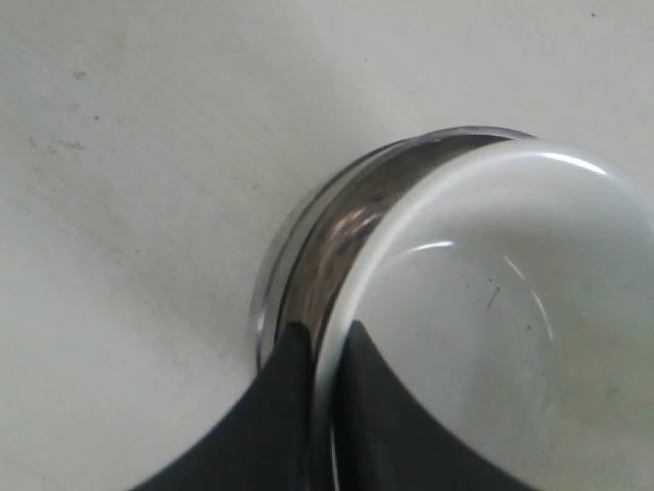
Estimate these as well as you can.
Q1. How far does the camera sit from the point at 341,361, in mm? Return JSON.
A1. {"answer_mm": 97}

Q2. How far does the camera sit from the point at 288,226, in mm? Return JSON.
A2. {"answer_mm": 211}

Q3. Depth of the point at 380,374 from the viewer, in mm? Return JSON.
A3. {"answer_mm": 91}

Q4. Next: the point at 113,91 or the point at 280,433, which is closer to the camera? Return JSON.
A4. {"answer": "point at 280,433"}

